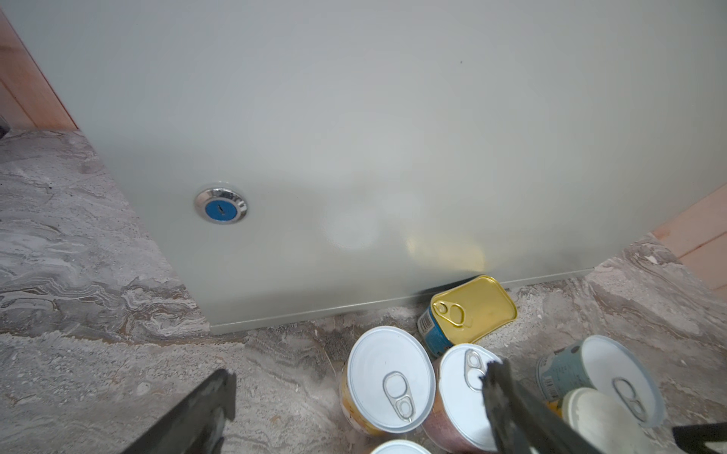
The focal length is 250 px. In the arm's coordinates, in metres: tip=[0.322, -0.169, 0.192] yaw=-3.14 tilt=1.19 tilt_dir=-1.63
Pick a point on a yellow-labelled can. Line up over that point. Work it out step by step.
Yellow-labelled can: at (391, 379)
Going straight down, the gripper lands at: (321, 435)
Offset right in the picture ≈ 0.051 m
Offset up in the picture ≈ 0.030 m
Picture right, in the arm's axes = (cos(yaw), sin(yaw)) = (cos(-3.14), sin(-3.14)) = (-1.000, -0.002)
Picture up, in the arm's axes = (-sin(yaw), cos(yaw)) = (0.002, -1.000)
Move = offset right × picture right + offset up × picture up = 0.051 × (-1.000, -0.002) + 0.030 × (0.002, -1.000) = (-0.051, -0.030) m
Target = tip + move = (0.322, -0.169) + (-0.051, -0.030) = (0.271, -0.199) m
Length of the move = √((-0.051)² + (-0.030)²) = 0.059 m
Already lined up (within 0.02 m)? 0.059 ≥ 0.02, so no
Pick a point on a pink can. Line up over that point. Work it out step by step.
Pink can: at (464, 392)
Going straight down, the gripper lands at: (321, 435)
Offset right in the picture ≈ 0.114 m
Offset up in the picture ≈ 0.023 m
Picture right, in the arm's axes = (cos(yaw), sin(yaw)) = (cos(-3.14), sin(-3.14)) = (-1.000, -0.002)
Picture up, in the arm's axes = (-sin(yaw), cos(yaw)) = (0.002, -1.000)
Move = offset right × picture right + offset up × picture up = 0.114 × (-1.000, -0.002) + 0.023 × (0.002, -1.000) = (-0.114, -0.023) m
Target = tip + move = (0.322, -0.169) + (-0.114, -0.023) = (0.208, -0.192) m
Length of the move = √((-0.114)² + (-0.023)²) = 0.116 m
Already lined up (within 0.02 m)? 0.116 ≥ 0.02, so no
